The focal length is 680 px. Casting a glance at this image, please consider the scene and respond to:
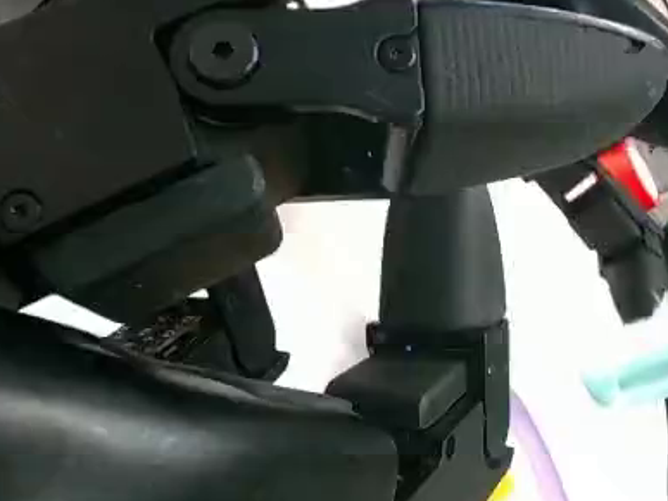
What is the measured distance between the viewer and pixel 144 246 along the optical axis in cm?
7.4

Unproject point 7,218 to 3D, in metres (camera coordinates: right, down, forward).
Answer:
(-0.033, -0.003, 0.072)

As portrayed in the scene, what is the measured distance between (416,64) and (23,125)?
41 millimetres

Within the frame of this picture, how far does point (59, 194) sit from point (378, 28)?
1.51 inches

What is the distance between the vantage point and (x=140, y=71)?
73 millimetres

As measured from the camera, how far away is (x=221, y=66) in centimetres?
7.4

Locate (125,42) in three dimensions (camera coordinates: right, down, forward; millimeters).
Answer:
(-21, -22, 73)

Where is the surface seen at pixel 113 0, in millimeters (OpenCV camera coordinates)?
(-23, -26, 74)

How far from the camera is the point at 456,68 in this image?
7.6 centimetres

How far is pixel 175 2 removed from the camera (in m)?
0.075

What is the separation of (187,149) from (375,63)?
0.074ft

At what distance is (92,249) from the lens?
7.5 cm

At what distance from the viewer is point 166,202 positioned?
0.075m

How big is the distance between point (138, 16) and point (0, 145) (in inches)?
0.76

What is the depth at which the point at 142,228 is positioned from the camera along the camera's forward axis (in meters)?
0.074

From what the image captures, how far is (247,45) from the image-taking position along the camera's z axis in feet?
0.246
